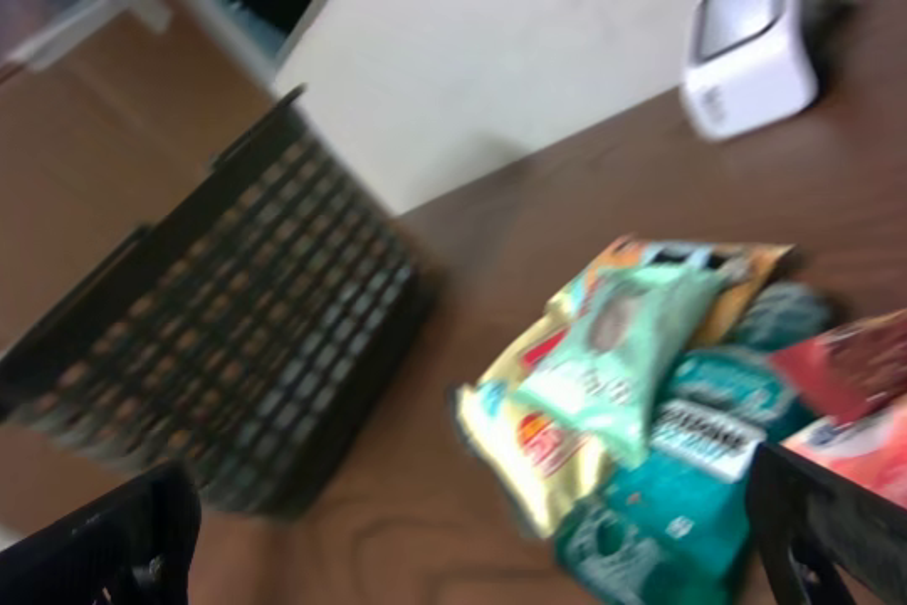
Could you work out the 3D offset from the gripper's fingertips to the red wrapper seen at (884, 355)? Three numbers please, in cm, along the camera axes: x right, y down, z forward.
(16.2, -1.4, 11.0)
Give the coordinates of the packet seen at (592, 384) relative to where the fingertips meet when the gripper is closed, in cm, camera axes x right, y down, z forward.
(6.9, 0.8, 18.5)
